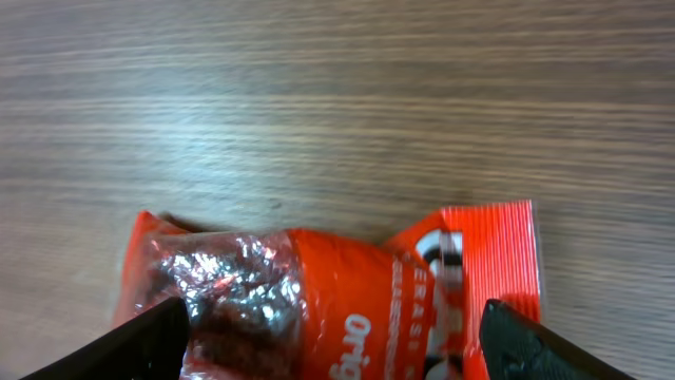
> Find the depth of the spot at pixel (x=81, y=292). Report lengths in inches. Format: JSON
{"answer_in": 6.5}
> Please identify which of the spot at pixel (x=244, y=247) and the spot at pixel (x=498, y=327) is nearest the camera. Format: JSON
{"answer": "spot at pixel (x=498, y=327)"}
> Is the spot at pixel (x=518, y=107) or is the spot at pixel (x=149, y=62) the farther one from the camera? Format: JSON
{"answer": "spot at pixel (x=149, y=62)"}
